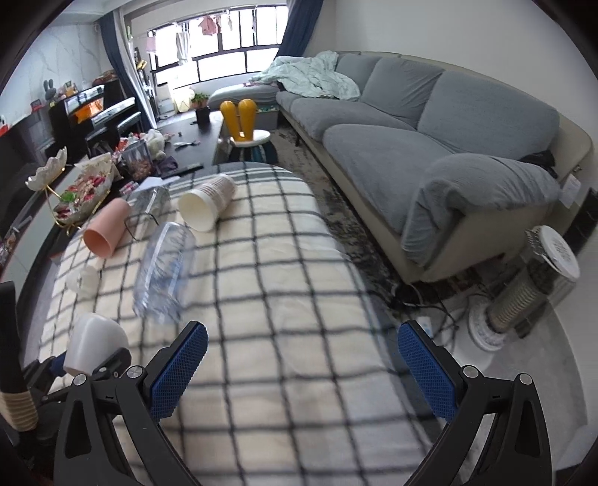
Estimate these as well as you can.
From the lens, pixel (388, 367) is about 0.209 m away.
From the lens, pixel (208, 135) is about 0.949 m away.
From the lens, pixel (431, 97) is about 0.919 m away.
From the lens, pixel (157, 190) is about 0.348 m away.
